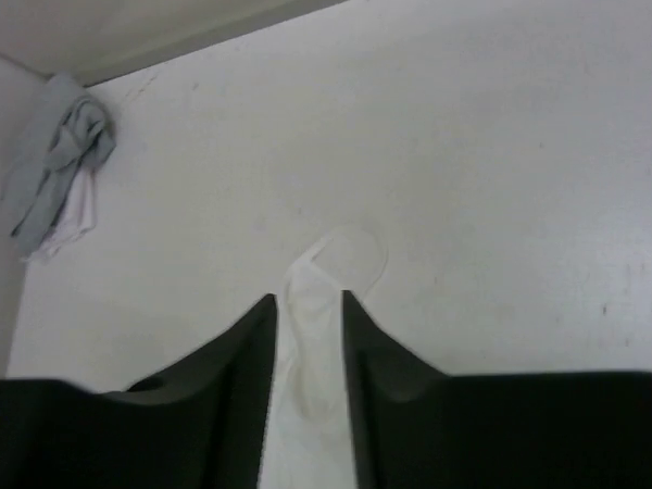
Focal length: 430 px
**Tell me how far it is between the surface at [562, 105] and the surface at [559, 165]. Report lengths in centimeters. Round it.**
Roughly 4cm

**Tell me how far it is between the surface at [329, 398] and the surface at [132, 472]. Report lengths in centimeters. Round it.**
Roughly 29cm

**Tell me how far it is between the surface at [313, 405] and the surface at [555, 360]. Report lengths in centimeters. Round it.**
Roughly 17cm

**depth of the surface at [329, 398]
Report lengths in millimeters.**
Roughly 323mm

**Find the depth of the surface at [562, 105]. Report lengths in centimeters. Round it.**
Roughly 28cm

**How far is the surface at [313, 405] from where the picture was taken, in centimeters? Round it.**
Roughly 33cm

